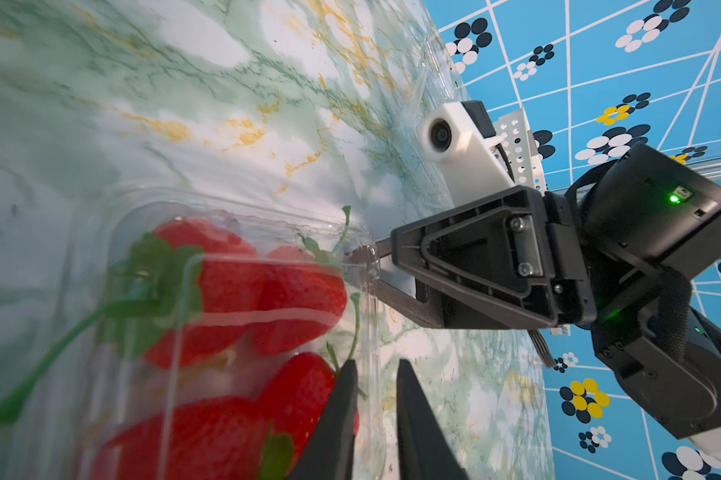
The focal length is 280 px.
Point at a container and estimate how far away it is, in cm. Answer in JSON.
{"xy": [148, 371], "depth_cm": 8.8}
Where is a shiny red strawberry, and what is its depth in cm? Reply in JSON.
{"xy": [317, 309], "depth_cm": 12.9}
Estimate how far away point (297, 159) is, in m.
0.16
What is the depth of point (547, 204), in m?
0.15
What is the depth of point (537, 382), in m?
0.60
